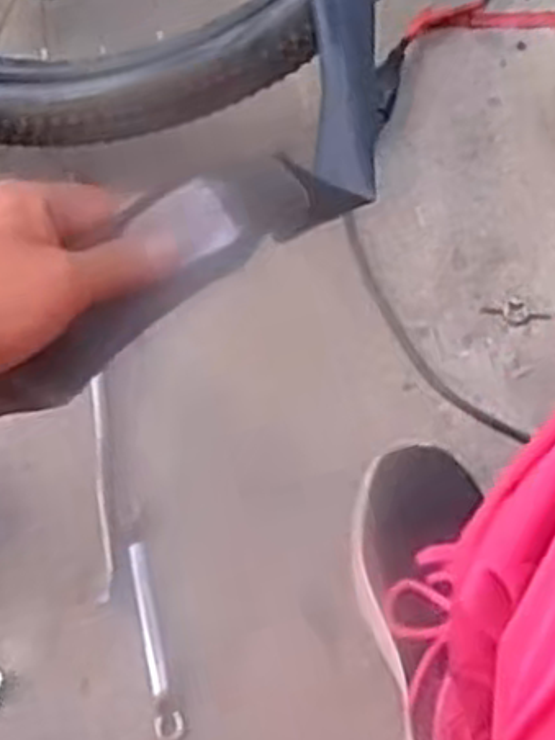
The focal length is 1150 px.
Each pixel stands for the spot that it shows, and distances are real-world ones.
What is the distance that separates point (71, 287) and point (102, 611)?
35.4 cm

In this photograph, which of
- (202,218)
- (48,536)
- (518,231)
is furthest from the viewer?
(518,231)

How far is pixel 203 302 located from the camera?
810mm

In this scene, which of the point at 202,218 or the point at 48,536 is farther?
the point at 48,536

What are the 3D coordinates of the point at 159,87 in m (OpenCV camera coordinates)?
(-0.080, -0.190, 0.770)

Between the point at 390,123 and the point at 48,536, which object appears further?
the point at 390,123

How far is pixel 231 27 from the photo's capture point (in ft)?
2.514

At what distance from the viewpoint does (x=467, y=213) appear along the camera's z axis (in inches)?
33.21

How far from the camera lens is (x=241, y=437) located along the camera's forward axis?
786 millimetres

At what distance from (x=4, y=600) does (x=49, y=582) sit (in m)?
0.028

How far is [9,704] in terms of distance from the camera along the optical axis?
734 millimetres

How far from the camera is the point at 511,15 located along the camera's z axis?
35.26 inches

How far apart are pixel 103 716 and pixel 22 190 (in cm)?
39.0

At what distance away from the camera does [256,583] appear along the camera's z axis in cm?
75.6

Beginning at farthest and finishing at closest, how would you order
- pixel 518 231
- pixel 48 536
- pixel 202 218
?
pixel 518 231
pixel 48 536
pixel 202 218

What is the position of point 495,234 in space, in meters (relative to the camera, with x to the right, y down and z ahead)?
(0.161, -0.099, 0.839)

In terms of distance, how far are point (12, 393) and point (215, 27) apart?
1.192 ft

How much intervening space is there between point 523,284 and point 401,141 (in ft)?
0.471

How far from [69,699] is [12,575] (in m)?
0.082

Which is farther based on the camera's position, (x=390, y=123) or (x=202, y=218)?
(x=390, y=123)

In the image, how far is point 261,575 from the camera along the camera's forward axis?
758mm

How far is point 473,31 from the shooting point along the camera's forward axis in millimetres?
891

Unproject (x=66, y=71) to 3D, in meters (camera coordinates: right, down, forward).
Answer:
(-0.143, -0.202, 0.774)
